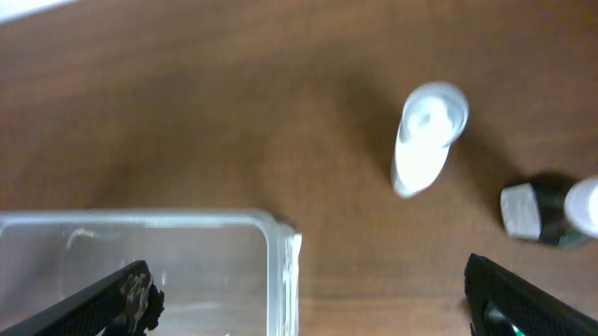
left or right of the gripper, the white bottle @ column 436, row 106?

right

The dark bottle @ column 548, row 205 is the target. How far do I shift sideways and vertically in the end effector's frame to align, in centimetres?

15.5cm right and 2.7cm down

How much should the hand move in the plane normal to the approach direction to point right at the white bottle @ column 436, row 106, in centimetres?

7.1cm right and 3.5cm up

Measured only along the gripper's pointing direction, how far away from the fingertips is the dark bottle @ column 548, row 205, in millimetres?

approx. 88mm

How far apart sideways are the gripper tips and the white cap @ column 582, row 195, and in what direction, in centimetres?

15.0cm right

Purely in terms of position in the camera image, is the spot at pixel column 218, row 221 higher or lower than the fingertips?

higher

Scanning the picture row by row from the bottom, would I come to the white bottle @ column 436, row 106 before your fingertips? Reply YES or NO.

NO

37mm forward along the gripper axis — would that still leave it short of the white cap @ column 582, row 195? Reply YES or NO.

YES

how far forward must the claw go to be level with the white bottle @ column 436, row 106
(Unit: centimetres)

approx. 8.1cm

